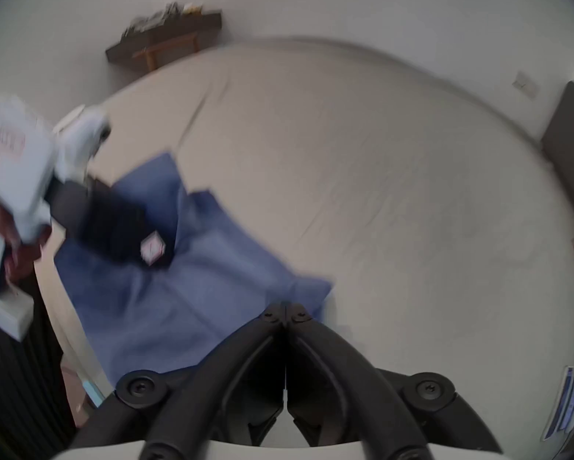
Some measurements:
**Question:** Find the distance between point column 336, row 176 and the camera. Reply in plain English.
**Answer:** The camera sees point column 336, row 176 at a depth of 0.274 m.

**Question:** Tell me the distance from the camera to point column 429, row 114. Reply in plain English.
**Answer:** From the look of it, point column 429, row 114 is 0.409 m from the camera.

**Question:** Point column 375, row 301 vs point column 323, row 206: is the first one farther from the camera?
**Answer:** Nope.

**Question:** Depth reading at point column 240, row 204? Reply in plain English.
**Answer:** Seen from the camera, point column 240, row 204 lies at a depth of 0.248 m.

**Question:** Point column 444, row 239: less than 0.5 m from camera?
**Answer:** Yep.

**Question:** What's the depth to point column 166, row 129? Reply in plain English.
**Answer:** The camera sees point column 166, row 129 at a depth of 0.347 m.

